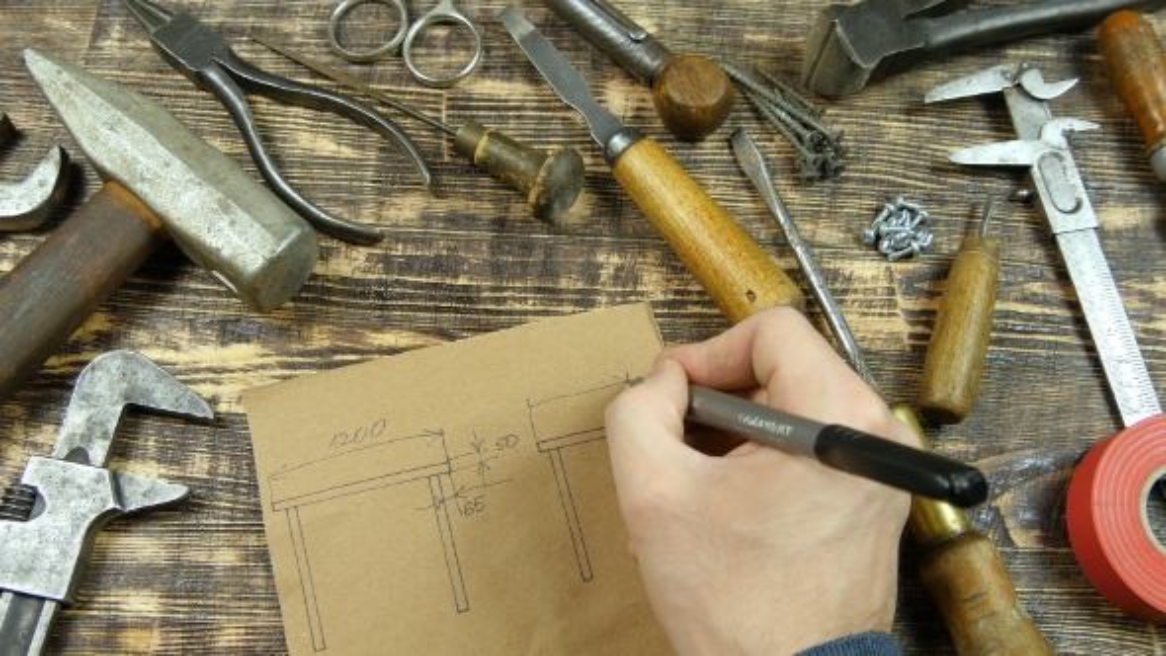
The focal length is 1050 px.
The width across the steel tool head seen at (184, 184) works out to 4 cm.
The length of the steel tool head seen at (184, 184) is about 15 cm.
